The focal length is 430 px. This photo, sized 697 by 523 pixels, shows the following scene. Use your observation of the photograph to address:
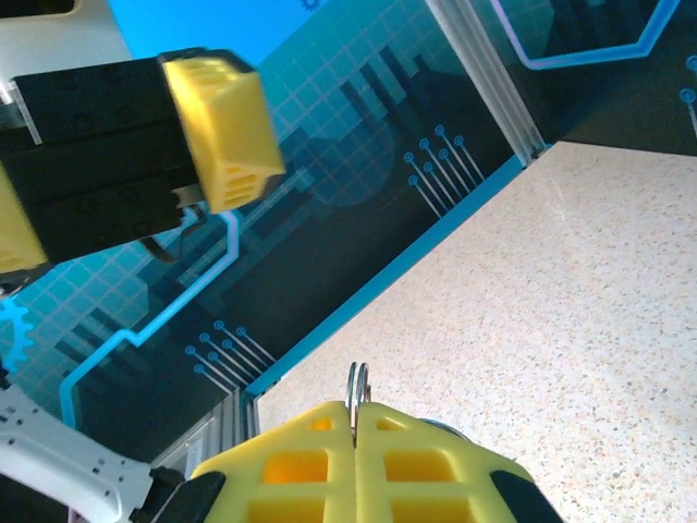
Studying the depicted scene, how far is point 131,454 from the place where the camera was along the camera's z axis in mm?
838

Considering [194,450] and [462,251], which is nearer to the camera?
[462,251]

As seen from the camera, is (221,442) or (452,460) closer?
(452,460)

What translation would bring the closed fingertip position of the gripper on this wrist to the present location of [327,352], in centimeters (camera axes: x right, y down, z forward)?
(-4.0, 11.3, 63.7)

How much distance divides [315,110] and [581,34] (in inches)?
15.36

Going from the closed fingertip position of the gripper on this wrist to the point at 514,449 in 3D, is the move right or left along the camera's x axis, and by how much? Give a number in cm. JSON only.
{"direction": "right", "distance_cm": 15.5}

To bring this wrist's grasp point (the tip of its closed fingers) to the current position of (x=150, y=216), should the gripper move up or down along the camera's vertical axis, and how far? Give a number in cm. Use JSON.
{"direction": "up", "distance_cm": 5.6}

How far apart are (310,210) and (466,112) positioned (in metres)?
0.331

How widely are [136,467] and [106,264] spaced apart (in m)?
0.353

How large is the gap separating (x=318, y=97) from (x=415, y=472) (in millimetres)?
701

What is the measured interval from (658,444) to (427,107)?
59.6 cm

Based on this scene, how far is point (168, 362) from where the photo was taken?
31.02 inches

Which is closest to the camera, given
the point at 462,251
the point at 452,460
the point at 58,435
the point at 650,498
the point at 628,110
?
the point at 452,460

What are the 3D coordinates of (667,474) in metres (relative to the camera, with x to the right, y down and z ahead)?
(0.238, 0.157, 0.317)

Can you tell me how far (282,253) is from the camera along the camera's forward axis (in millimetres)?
771

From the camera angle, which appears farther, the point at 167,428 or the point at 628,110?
the point at 167,428

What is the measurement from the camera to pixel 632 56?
0.494m

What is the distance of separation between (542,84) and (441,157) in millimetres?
199

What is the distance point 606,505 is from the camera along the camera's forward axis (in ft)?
1.071

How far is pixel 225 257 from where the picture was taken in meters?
0.749

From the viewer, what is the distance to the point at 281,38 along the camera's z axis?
0.656m

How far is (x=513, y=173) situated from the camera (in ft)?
2.590

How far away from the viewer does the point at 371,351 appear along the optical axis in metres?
0.652

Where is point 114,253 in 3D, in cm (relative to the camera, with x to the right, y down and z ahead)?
(-39.0, -2.1, 70.3)

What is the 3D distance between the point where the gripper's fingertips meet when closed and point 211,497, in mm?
41

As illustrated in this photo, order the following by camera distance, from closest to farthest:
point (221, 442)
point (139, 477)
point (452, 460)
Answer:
point (452, 460)
point (139, 477)
point (221, 442)

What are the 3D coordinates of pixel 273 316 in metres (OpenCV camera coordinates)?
(-0.144, 0.096, 0.809)
